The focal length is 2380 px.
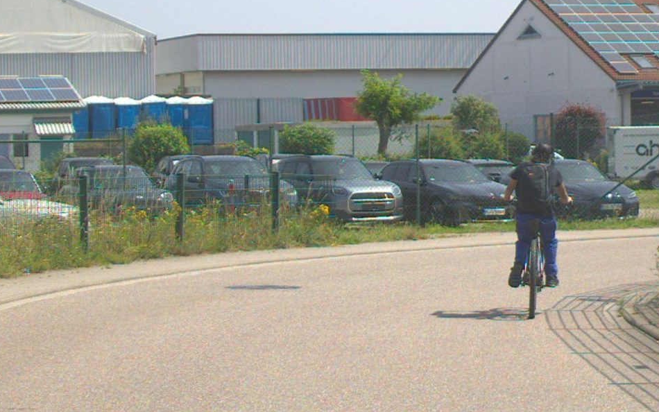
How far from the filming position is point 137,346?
17.9m

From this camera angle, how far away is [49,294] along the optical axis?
24175 millimetres

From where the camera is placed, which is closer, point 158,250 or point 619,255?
point 158,250

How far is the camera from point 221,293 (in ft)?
80.7

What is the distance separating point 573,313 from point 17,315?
16.9ft

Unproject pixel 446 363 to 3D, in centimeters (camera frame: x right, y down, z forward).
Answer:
(82, 110, 1666)

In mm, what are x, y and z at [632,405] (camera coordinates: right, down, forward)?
(1788, 1170, 13998)

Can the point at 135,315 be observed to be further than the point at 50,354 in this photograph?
Yes

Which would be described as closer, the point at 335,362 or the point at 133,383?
the point at 133,383

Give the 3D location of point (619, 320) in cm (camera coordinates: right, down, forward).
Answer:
(259, 102, 2116)

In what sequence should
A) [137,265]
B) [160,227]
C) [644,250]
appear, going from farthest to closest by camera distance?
[644,250] → [160,227] → [137,265]

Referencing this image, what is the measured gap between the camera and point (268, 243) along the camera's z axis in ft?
109

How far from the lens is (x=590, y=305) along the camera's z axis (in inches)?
917

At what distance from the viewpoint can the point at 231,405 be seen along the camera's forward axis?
13820 millimetres

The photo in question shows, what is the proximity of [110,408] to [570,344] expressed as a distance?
5.69 meters

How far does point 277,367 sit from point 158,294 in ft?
26.9

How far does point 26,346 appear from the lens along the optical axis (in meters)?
18.0

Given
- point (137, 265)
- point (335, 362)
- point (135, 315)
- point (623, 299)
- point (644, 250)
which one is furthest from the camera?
point (644, 250)

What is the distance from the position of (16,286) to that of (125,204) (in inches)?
255

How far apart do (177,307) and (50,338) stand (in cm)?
380

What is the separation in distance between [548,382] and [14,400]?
3.49 metres

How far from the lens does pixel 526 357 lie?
17.3 m

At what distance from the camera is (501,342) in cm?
1870
